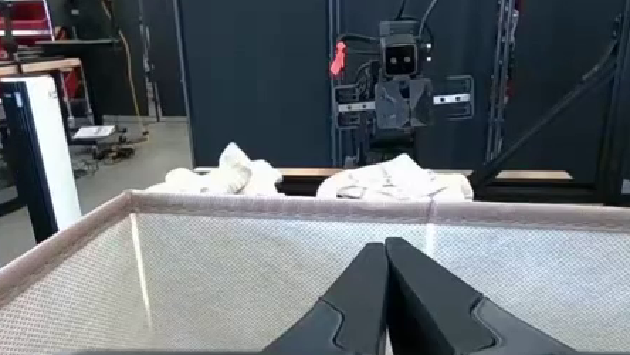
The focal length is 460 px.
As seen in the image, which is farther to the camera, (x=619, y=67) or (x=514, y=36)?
(x=514, y=36)

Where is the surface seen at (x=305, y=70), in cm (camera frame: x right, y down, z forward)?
(-2.7, -35.4, 152.9)

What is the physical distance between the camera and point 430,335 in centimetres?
7.0

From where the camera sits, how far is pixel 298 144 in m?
1.630

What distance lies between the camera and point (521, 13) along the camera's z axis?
1.338 metres

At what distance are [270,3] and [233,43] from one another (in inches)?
7.05

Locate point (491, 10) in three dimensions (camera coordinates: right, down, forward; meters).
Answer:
(0.538, -0.507, 1.356)

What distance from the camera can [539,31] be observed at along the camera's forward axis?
4.416 ft

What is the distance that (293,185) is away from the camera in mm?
795

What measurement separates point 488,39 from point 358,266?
1.479 m

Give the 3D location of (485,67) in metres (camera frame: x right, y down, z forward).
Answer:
(0.544, -0.349, 1.419)

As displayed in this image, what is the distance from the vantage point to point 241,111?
1.618m

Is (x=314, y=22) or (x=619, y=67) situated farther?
(x=314, y=22)

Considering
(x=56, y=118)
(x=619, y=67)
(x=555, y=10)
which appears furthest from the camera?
(x=56, y=118)

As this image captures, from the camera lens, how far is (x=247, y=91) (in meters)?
1.588

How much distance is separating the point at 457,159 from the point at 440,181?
0.956 metres

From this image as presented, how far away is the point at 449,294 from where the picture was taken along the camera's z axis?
73mm

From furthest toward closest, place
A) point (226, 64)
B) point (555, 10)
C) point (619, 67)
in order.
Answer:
1. point (226, 64)
2. point (555, 10)
3. point (619, 67)

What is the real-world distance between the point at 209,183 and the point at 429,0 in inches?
41.21

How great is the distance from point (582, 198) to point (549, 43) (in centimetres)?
82.2

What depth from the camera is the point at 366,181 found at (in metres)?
0.662

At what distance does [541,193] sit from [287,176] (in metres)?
0.438
